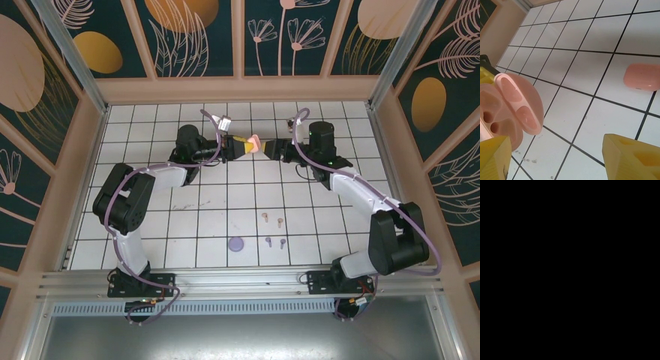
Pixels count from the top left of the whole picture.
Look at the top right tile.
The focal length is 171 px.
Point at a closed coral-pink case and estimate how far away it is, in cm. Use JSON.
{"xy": [645, 77], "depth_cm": 26.5}
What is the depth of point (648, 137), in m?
0.24
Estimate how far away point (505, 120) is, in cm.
11.3
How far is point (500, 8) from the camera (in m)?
0.75
